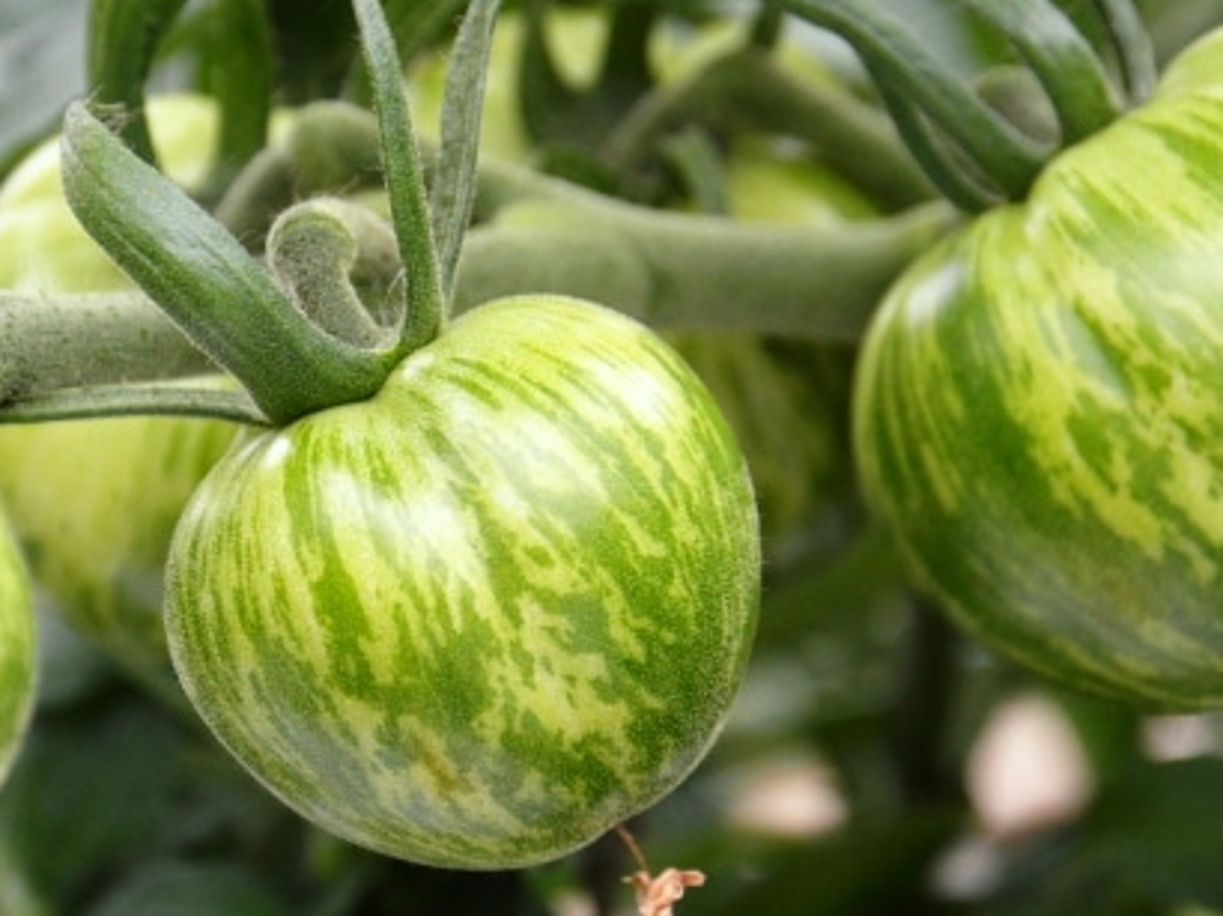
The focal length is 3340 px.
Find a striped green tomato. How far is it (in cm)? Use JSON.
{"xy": [478, 592], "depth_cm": 26.4}
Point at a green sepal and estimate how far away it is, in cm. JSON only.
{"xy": [475, 61], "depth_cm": 28.1}
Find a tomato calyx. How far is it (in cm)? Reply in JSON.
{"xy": [320, 243], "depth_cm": 28.9}
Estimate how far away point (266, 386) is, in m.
0.28
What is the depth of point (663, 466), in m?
0.27
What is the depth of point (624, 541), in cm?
26.8
